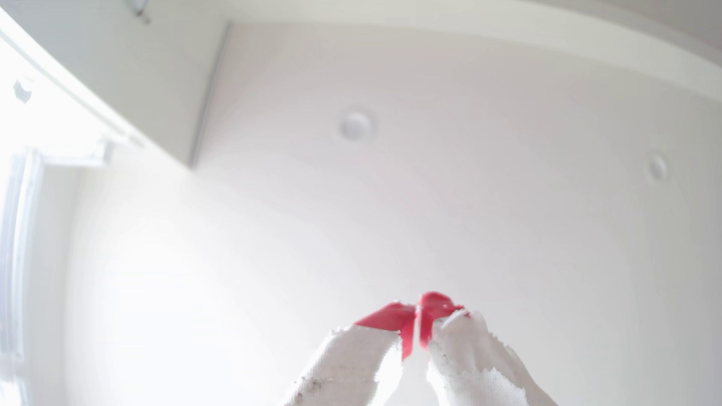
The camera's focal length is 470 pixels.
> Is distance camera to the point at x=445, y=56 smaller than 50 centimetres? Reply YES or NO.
NO
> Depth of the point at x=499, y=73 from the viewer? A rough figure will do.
Approx. 90 centimetres
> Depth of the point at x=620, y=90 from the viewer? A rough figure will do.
Approx. 89 centimetres
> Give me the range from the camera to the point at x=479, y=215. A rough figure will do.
Approx. 86 centimetres
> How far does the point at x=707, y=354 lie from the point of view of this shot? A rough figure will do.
Approx. 79 centimetres
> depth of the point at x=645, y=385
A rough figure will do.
Approx. 79 centimetres
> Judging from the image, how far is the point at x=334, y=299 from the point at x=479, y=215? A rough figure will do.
Approx. 31 centimetres
